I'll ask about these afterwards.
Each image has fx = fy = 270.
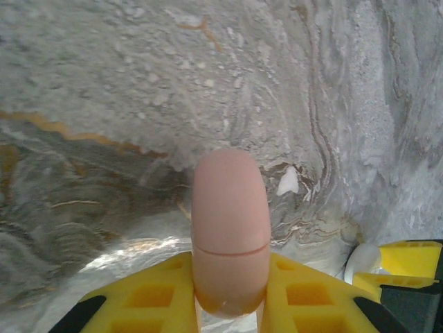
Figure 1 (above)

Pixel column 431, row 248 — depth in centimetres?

26.1

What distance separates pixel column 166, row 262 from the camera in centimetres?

7.8

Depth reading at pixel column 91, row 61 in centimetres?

7.9

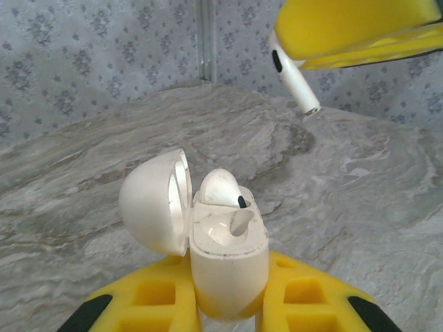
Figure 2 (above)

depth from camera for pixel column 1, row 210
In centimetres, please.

32.6

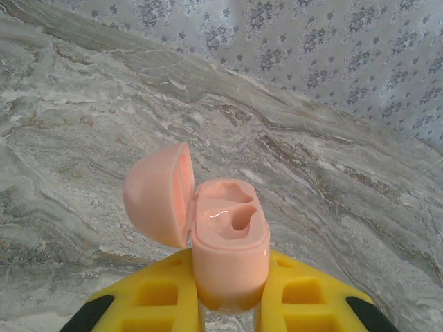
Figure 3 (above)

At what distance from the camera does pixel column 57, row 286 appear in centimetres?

18.8

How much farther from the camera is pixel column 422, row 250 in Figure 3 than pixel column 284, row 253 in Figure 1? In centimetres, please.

21.4

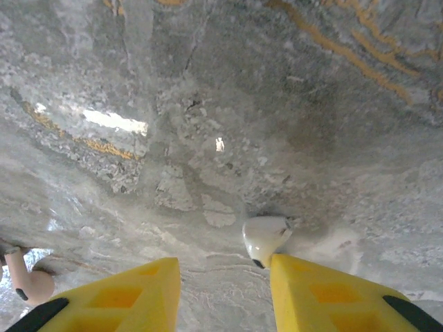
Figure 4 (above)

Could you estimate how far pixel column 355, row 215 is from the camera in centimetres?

9.3

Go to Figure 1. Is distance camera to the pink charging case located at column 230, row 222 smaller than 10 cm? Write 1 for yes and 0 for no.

1

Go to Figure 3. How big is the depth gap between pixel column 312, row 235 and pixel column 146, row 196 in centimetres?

25.6

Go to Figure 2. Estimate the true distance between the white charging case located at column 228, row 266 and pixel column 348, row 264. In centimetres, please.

25.1

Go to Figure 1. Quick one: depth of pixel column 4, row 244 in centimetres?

7.6

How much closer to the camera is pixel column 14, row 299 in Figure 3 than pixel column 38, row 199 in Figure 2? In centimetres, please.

16.8

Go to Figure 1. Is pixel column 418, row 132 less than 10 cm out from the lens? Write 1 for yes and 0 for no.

0

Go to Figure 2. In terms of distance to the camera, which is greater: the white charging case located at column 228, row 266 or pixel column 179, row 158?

pixel column 179, row 158

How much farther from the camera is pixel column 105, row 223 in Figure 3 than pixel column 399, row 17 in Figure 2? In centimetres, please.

16.5

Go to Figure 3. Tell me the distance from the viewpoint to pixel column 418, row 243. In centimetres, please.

40.1

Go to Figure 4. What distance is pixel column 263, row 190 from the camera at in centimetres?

9.0

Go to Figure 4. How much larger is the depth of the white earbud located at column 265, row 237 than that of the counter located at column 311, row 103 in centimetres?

2.4

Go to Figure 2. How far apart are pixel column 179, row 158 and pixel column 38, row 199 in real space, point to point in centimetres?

33.9

